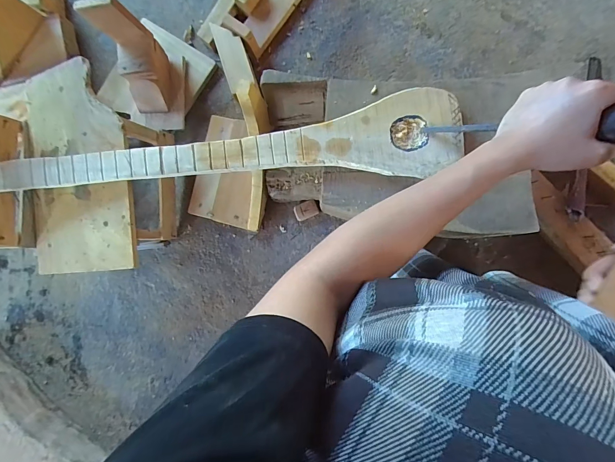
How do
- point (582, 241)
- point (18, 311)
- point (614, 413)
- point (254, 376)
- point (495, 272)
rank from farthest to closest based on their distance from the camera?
point (18, 311) > point (582, 241) > point (495, 272) > point (254, 376) > point (614, 413)

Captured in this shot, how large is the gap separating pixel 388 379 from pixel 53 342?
0.82 metres

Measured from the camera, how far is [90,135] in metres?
0.51

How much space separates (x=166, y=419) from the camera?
0.527 ft

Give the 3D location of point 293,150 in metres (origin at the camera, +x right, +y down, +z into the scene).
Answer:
(-0.019, -0.110, 0.451)

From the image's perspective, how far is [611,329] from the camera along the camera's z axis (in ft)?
0.85

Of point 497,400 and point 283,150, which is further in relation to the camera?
point 283,150

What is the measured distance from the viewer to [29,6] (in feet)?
2.20

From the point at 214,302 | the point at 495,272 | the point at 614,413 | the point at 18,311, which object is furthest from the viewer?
the point at 18,311

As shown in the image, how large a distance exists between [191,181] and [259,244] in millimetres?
189

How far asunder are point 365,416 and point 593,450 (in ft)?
0.31

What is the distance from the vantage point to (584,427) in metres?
0.13

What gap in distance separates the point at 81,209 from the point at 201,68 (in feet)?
1.21

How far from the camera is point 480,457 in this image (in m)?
0.14

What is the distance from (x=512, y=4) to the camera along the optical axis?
61.2 centimetres

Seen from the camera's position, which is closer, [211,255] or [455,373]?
[455,373]

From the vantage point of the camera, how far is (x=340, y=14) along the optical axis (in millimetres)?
653

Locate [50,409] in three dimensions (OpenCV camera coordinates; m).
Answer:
(-0.543, 0.377, 0.688)

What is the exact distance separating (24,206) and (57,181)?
10.4cm

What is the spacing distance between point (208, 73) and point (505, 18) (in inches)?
22.72

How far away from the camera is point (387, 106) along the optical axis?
438mm

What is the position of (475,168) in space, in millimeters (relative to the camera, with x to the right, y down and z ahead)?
(154, -58, 307)
